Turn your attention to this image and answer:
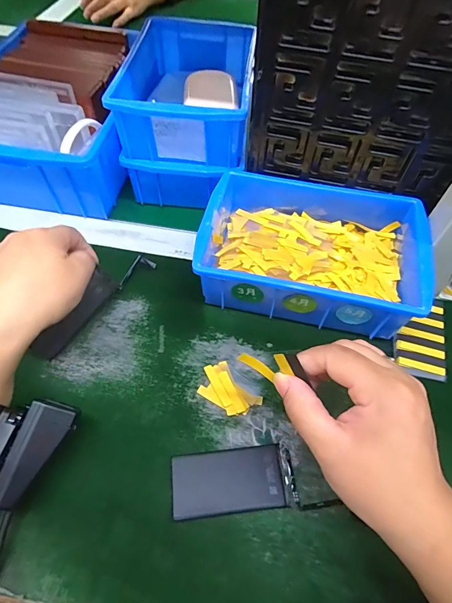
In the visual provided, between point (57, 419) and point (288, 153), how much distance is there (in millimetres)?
298

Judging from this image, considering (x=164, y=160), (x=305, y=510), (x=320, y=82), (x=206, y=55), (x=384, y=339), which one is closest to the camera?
(x=305, y=510)

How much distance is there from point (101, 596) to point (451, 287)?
1.316 feet

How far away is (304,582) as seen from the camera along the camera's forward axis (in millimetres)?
223

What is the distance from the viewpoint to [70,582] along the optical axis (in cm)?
22.1

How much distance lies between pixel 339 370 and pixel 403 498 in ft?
0.22

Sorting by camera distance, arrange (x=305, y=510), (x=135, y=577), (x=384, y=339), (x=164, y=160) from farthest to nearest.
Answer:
(x=164, y=160) → (x=384, y=339) → (x=305, y=510) → (x=135, y=577)

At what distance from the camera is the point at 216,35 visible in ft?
1.44

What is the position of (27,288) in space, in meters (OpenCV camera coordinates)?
(-0.130, -0.008, 0.230)

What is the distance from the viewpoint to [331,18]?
24.2 centimetres

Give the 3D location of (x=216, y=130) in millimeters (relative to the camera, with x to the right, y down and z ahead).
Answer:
(-9, -162, 338)

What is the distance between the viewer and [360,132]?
0.30 m

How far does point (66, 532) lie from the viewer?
0.24 metres

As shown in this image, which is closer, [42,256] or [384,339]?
[42,256]

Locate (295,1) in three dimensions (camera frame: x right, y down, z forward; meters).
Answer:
(0.047, -0.203, 0.242)

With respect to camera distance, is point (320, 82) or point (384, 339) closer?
point (320, 82)

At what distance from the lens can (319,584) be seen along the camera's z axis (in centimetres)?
22.1

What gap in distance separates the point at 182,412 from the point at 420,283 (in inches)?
8.85

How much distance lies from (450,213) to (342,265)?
9.5cm

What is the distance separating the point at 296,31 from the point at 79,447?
0.35 metres

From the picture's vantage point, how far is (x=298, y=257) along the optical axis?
1.096 ft

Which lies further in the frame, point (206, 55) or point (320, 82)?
point (206, 55)

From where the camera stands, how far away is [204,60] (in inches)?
18.00
